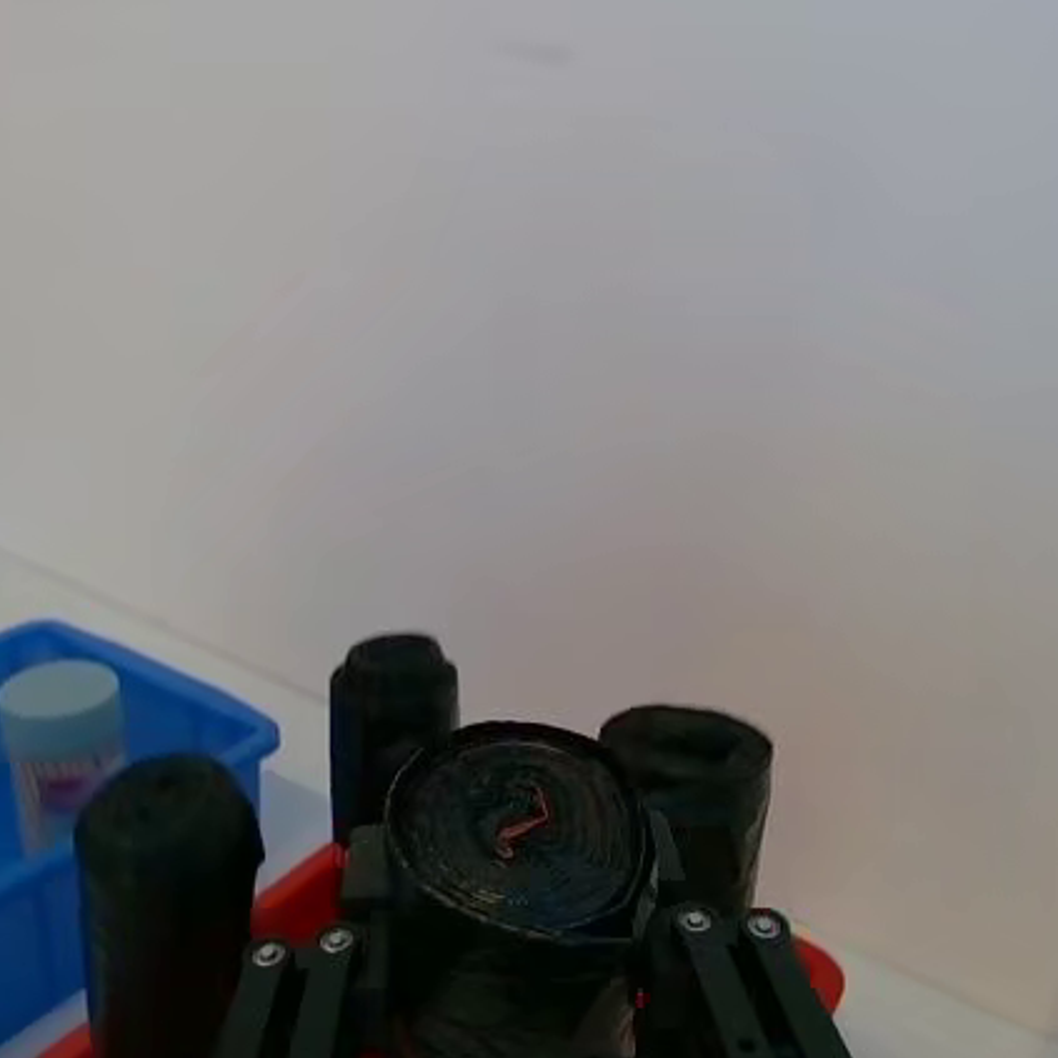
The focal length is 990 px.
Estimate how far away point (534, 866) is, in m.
0.142
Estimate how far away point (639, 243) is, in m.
0.385
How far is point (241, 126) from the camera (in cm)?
48.7
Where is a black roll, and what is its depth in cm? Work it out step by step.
Location: (699, 766)
Opposite edges: (665, 706), (757, 869)
Apparent span = √((757 − 665)² + (869 − 706)²) = 187 px
Real span ≈ 4.9 cm
Depth = focal length × real span ÷ apparent span = 990 × 4.9 ÷ 187 = 25.9 cm
